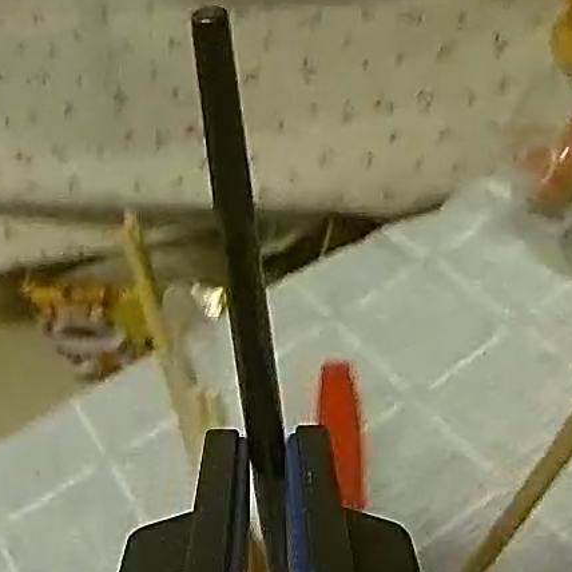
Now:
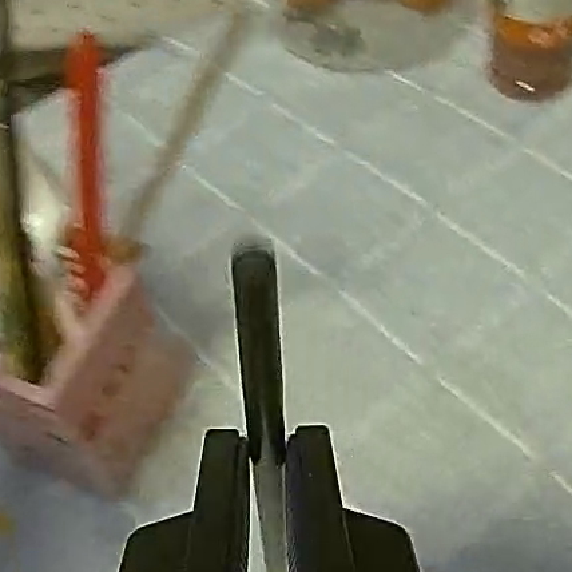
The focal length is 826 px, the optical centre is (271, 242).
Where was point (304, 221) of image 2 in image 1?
out of view
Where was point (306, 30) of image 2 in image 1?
[553, 229]
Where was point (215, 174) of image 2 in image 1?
[464, 422]
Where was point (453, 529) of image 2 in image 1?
out of view
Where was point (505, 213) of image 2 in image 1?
out of view
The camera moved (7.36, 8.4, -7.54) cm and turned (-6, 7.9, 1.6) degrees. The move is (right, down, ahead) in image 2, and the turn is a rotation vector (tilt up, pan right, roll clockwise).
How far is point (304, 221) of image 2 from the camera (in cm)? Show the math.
In image 1: out of view, so can't triangulate
Depth ≈ 44.3 cm
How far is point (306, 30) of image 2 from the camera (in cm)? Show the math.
In image 1: (553, 229)
Lens distortion: too large to triangulate
Depth ≈ 55.5 cm
